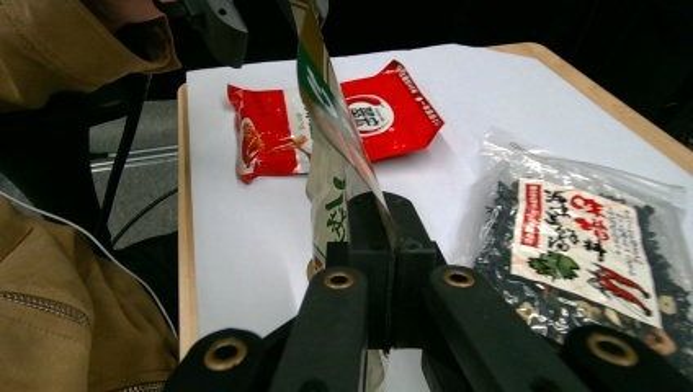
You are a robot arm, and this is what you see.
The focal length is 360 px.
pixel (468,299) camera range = 65 mm
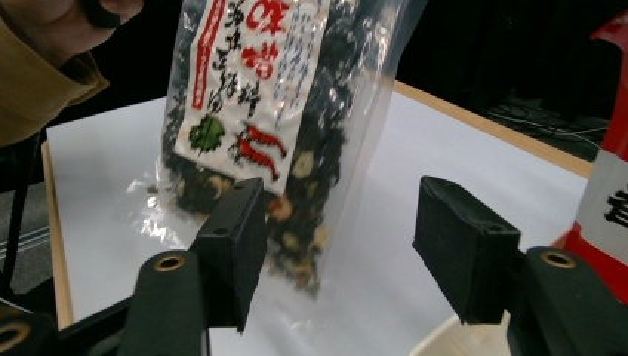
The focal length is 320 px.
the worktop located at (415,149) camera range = 422 mm
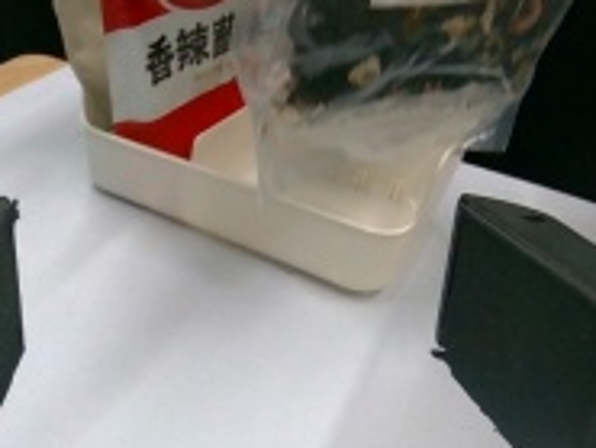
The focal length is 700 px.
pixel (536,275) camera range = 94 mm
